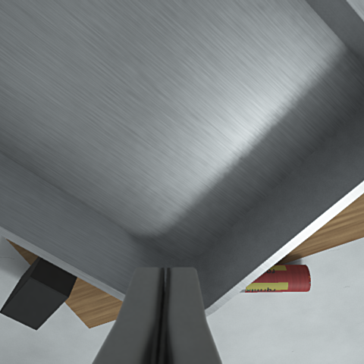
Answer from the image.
<question>Depth reading at the block at pixel (39, 293)?
A: 9.4 in B: 13.4 in C: 6.6 in D: 4.6 in</question>
<answer>A</answer>
<question>How much distance separates the camera from the bin at pixel (176, 129)?
A: 16.2 in B: 4.4 in C: 8.4 in</question>
<answer>C</answer>
<question>Distance from the block at pixel (39, 293) to the bin at pixel (176, 129)?
A: 3.1 in B: 6.0 in</question>
<answer>B</answer>
<question>Which is the far one, the battery at pixel (281, 280) or the surface at (148, 10)?
A: the surface at (148, 10) B: the battery at pixel (281, 280)</question>
<answer>B</answer>
<question>distance from camera to the surface at (120, 171)?
A: 19.8 in B: 95.6 in C: 9.0 in D: 43.5 in</question>
<answer>C</answer>
<question>Distance of the surface at (223, 332) from camera < 7 in?
A: Yes B: No</question>
<answer>B</answer>
<question>I wonder if the surface at (8, 35) is further away from the camera than the surface at (336, 328).
A: Yes B: No</question>
<answer>B</answer>
